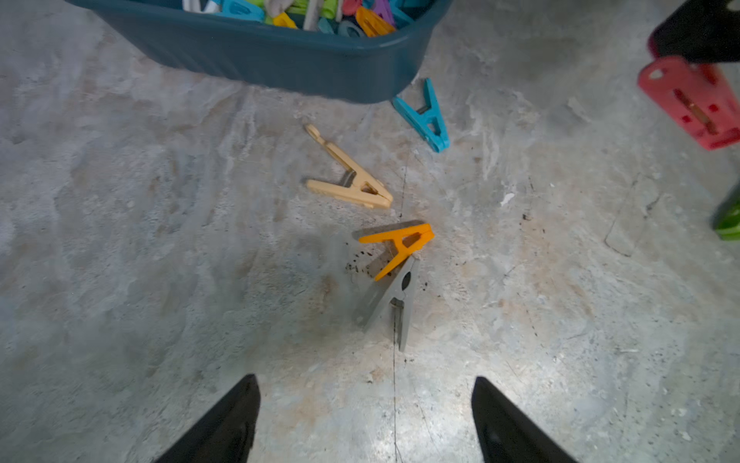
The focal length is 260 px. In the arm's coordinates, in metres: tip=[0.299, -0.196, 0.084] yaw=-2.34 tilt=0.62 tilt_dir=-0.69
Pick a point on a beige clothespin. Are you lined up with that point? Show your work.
Beige clothespin: at (366, 191)
Going straight down, the gripper lands at: (372, 334)
Error right in the picture ≈ -0.003 m
Error up in the picture ≈ 0.089 m
Picture right, in the arm's axes = (cos(yaw), sin(yaw)) = (cos(-2.34), sin(-2.34)) = (-0.696, -0.718)
Picture up, in the arm's axes = (-sin(yaw), cos(yaw)) = (0.718, -0.696)
Move = error right · picture right + error up · picture up = -0.003 · (-0.696, -0.718) + 0.089 · (0.718, -0.696) = (0.066, -0.060) m
Goal = tip + move = (0.299, -0.196) + (0.066, -0.060) = (0.365, -0.256) m
Distance to move = √(0.066² + (-0.060)²) = 0.089 m
Lined up (within 0.02 m)? 0.089 ≥ 0.02, so no
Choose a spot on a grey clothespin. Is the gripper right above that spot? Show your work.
Grey clothespin: at (399, 293)
Going straight down, the gripper lands at: (372, 334)
Error right in the picture ≈ 0.017 m
Error up in the picture ≈ 0.025 m
Picture right, in the arm's axes = (cos(yaw), sin(yaw)) = (cos(-2.34), sin(-2.34)) = (-0.696, -0.718)
Picture up, in the arm's axes = (-sin(yaw), cos(yaw)) = (0.718, -0.696)
Move = error right · picture right + error up · picture up = 0.017 · (-0.696, -0.718) + 0.025 · (0.718, -0.696) = (0.006, -0.030) m
Goal = tip + move = (0.299, -0.196) + (0.006, -0.030) = (0.305, -0.226) m
Distance to move = √(0.006² + (-0.030)²) = 0.031 m
Lined up (within 0.02 m)? 0.031 ≥ 0.02, so no
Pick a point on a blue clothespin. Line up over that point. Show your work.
Blue clothespin: at (422, 118)
Going straight down, the gripper lands at: (372, 334)
Error right in the picture ≈ 0.037 m
Error up in the picture ≈ 0.136 m
Picture right, in the arm's axes = (cos(yaw), sin(yaw)) = (cos(-2.34), sin(-2.34)) = (-0.696, -0.718)
Picture up, in the arm's axes = (-sin(yaw), cos(yaw)) = (0.718, -0.696)
Move = error right · picture right + error up · picture up = 0.037 · (-0.696, -0.718) + 0.136 · (0.718, -0.696) = (0.072, -0.121) m
Goal = tip + move = (0.299, -0.196) + (0.072, -0.121) = (0.371, -0.317) m
Distance to move = √(0.072² + (-0.121)²) = 0.141 m
Lined up before moving (within 0.02 m)? 0.141 ≥ 0.02, so no
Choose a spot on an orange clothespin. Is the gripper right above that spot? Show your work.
Orange clothespin: at (422, 230)
Going straight down, the gripper lands at: (372, 334)
Error right in the picture ≈ 0.034 m
Error up in the picture ≈ 0.062 m
Picture right, in the arm's axes = (cos(yaw), sin(yaw)) = (cos(-2.34), sin(-2.34)) = (-0.696, -0.718)
Picture up, in the arm's axes = (-sin(yaw), cos(yaw)) = (0.718, -0.696)
Move = error right · picture right + error up · picture up = 0.034 · (-0.696, -0.718) + 0.062 · (0.718, -0.696) = (0.021, -0.068) m
Goal = tip + move = (0.299, -0.196) + (0.021, -0.068) = (0.320, -0.264) m
Distance to move = √(0.021² + (-0.068)²) = 0.071 m
Lined up (within 0.02 m)? 0.071 ≥ 0.02, so no
